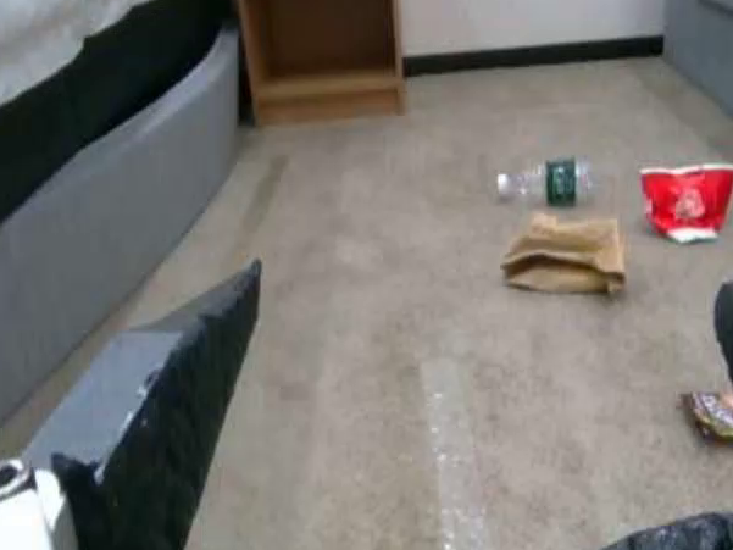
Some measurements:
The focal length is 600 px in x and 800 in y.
Of the spot at <48, 311> and the spot at <460, 118>, the one in front from the camera's view is the spot at <48, 311>.
From where the picture was taken, the spot at <317, 59> is about 71.5 in away.
The photo places the spot at <468, 81> at a depth of 69.8 in.
The photo places the spot at <6, 427> at a depth of 30.5 in.
From where the picture was taken, the spot at <639, 471> is about 23.4 in away.
The spot at <56, 149> lies at roughly 34.1 in from the camera.
The actual distance between the spot at <468, 81> and the spot at <6, 427> is close to 54.0 in.
